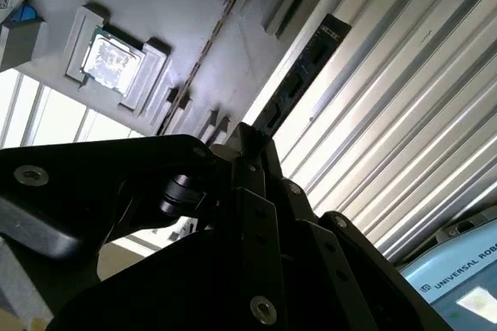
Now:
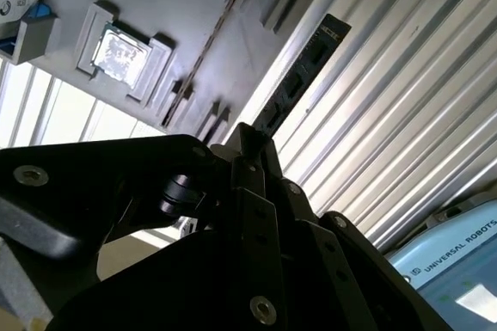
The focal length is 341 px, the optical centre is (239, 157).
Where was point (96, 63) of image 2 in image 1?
[86, 70]
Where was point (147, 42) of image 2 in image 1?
[140, 48]
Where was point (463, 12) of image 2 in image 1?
[479, 15]
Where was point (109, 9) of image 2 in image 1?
[99, 13]
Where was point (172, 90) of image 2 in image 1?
[167, 99]
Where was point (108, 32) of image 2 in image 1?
[98, 37]
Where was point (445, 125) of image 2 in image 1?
[458, 135]
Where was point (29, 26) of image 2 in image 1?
[12, 30]
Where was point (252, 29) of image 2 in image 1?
[252, 34]
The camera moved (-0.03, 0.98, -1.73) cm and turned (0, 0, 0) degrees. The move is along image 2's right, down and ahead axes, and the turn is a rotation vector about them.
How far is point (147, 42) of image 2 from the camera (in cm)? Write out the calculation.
Same point in image 1: (140, 48)
Lens distortion: small
Without the rotation = (140, 48) rotated by (0, 0, 0) degrees = (140, 48)
Disparity in x = 140 − 147 = -7 px, too small to triangulate
Estimated depth ≈ 26.3 cm
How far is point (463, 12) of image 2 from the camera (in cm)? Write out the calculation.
Same point in image 1: (479, 15)
Lens distortion: small
Without the rotation = (479, 15) rotated by (0, 0, 0) degrees = (479, 15)
Disparity in x = 479 − 463 = 16 px
Pixels from centre = 479 − 239 = 240 px
Depth = (focal length × move right − pixels from centre × move ahead) / disparity = (341 × (-0.03) − 240 × (-1.73)) / 16 = (-10.23 − (-415.2)) / 16 = 404.97 / 16 = 25.3 cm
